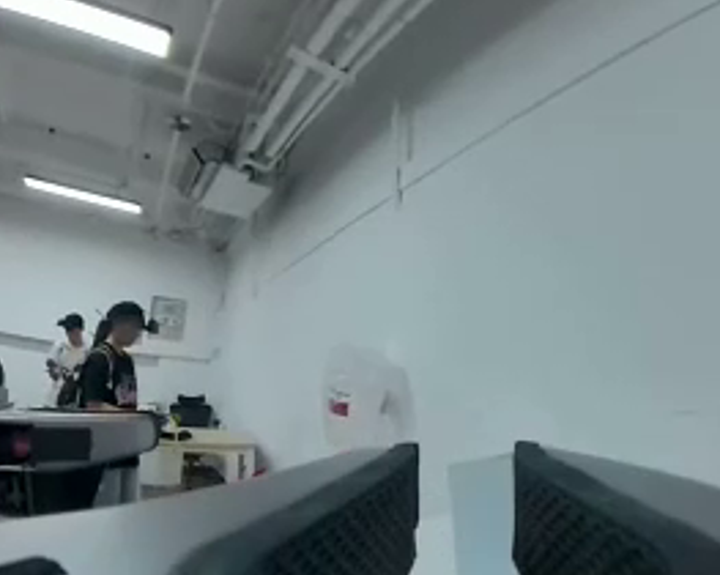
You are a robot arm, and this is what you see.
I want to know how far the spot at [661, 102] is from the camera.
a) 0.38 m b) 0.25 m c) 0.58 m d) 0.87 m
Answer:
d
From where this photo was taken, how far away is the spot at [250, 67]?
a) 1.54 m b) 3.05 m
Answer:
b
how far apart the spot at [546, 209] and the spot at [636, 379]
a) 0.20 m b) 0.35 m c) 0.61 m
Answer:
c
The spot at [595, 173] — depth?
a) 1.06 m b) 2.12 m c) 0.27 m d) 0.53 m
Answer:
a
